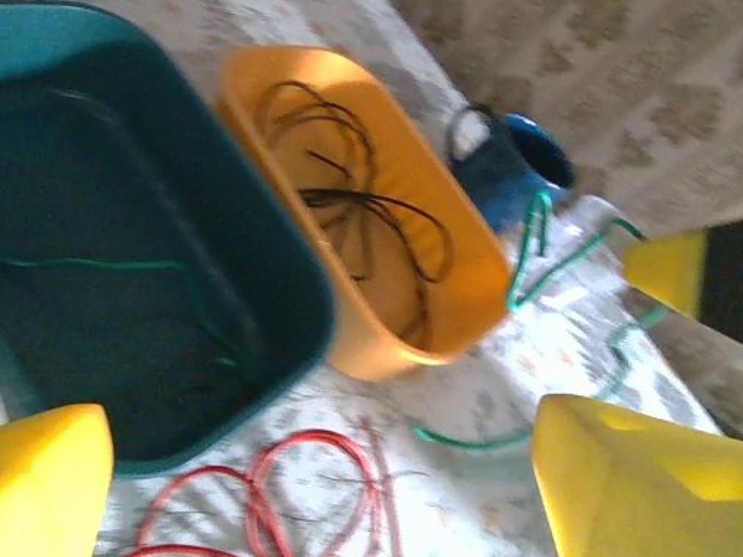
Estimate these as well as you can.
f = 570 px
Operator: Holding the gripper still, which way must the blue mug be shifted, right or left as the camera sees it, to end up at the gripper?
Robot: left
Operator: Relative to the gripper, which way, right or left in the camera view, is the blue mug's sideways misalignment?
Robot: right
